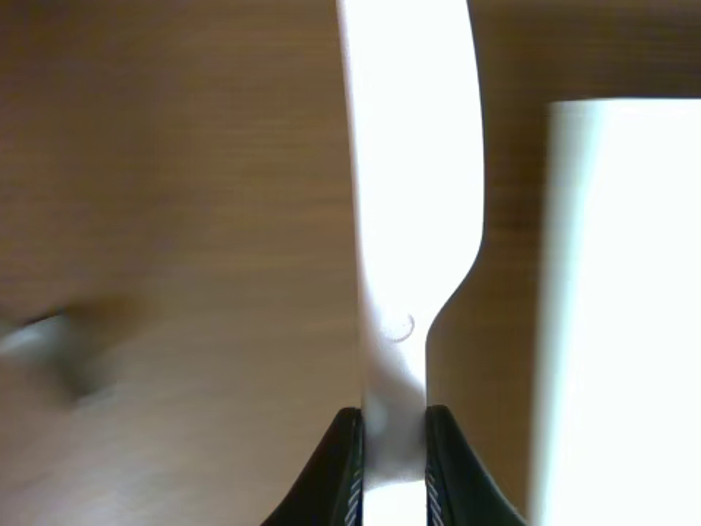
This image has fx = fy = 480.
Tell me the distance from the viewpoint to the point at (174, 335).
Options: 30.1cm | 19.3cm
19.3cm
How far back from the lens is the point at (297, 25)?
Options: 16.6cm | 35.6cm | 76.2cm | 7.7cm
16.6cm
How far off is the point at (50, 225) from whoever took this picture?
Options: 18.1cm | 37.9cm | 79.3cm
18.1cm
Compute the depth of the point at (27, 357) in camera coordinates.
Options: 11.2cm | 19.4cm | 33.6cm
19.4cm
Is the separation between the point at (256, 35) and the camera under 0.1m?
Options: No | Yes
No
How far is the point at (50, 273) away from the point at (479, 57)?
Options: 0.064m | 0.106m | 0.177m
0.177m
